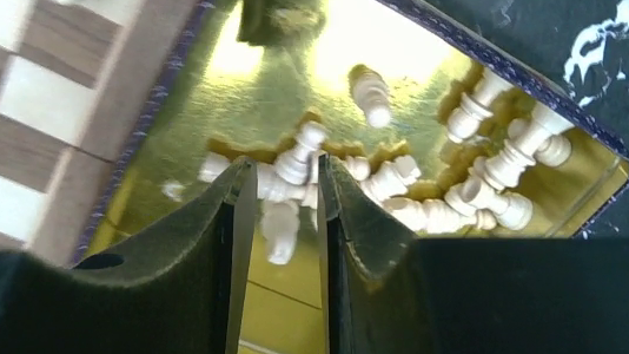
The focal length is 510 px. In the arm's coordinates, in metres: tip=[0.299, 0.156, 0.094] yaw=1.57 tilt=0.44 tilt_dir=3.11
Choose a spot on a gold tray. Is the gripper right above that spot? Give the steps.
Gold tray: at (293, 26)
Where the gripper would land: (286, 73)
Offset right in the picture ~ 0.004 m
Offset up in the picture ~ 0.021 m
Picture right, in the arm's axes = (cos(yaw), sin(yaw)) = (cos(1.57), sin(1.57)) = (0.001, 1.000)
Picture up, in the arm's axes = (-sin(yaw), cos(yaw)) = (-1.000, 0.001)
Move = offset right * picture right + offset up * picture up = 0.004 * (0.001, 1.000) + 0.021 * (-1.000, 0.001) = (-0.021, 0.004) m
Goal = tip + move = (0.299, 0.156) + (-0.021, 0.004) = (0.278, 0.160) m
Length of the move = sqrt((-0.021)**2 + 0.004**2) = 0.021 m
Lined up (within 0.02 m)? 0.021 >= 0.02, so no
